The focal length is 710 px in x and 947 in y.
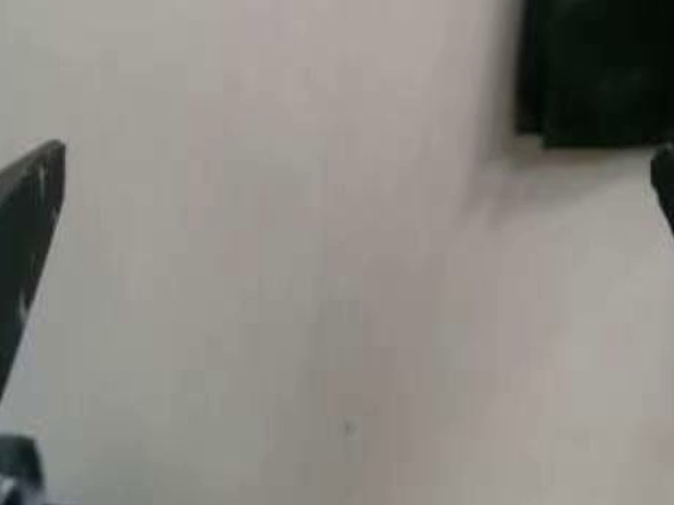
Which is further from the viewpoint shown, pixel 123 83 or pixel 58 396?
pixel 58 396

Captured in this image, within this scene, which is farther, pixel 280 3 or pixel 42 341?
pixel 42 341

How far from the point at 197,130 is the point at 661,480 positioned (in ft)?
1.304

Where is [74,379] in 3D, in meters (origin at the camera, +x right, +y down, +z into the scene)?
(-0.218, 0.078, 0.590)

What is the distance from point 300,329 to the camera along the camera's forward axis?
0.549 m

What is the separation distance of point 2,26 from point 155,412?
0.260 meters

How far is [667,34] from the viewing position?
419 millimetres

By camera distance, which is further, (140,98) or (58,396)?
(58,396)

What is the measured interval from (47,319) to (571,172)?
40.8cm

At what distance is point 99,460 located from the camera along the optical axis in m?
0.620

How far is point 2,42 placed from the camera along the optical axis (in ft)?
1.586

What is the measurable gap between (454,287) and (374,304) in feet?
0.193

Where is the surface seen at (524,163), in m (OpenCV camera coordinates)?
(0.124, -0.045, 0.480)

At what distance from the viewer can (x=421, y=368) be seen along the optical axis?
551 mm

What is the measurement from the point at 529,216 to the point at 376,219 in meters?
0.104

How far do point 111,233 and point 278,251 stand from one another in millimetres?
129

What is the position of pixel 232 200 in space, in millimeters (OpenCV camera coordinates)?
(-76, -29, 512)

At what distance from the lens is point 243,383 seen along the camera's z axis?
57.3 cm

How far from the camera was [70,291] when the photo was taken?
0.558 m

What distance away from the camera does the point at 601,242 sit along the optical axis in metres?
0.495

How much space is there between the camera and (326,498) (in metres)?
0.609
